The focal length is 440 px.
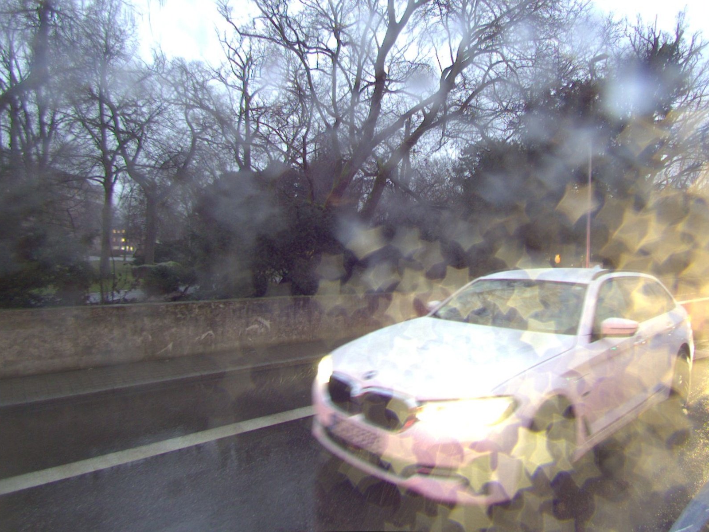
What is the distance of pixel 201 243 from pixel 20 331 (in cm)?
353

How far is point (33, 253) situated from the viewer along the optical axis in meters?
6.93

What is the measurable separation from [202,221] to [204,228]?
129 centimetres

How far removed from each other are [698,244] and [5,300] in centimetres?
3164

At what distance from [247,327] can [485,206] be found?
32.9 ft

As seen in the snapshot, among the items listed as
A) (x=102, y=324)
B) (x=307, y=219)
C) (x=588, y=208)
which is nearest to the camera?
(x=102, y=324)

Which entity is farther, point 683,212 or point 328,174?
point 683,212

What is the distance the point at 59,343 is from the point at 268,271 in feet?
13.0

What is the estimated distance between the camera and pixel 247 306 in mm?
7112

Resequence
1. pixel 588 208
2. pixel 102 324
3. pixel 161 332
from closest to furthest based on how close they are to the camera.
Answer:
pixel 102 324 < pixel 161 332 < pixel 588 208

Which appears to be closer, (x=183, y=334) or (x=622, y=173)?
(x=183, y=334)

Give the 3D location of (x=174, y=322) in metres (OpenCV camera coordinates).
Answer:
(-2.58, 0.78, 6.43)

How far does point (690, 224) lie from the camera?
25119 millimetres

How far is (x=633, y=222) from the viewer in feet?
59.7

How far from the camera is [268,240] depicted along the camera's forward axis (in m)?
8.92

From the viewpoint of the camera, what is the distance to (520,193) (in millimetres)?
13981

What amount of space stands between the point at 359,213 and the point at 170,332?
867 centimetres

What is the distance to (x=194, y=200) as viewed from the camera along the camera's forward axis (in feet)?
101

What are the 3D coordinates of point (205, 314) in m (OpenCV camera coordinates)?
(-2.23, 0.70, 6.68)

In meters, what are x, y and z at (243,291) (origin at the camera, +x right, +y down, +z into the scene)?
(-2.20, 0.49, 8.79)

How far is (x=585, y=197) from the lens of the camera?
57.5ft

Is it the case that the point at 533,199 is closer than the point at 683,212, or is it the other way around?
the point at 533,199

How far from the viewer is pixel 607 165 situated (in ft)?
63.2
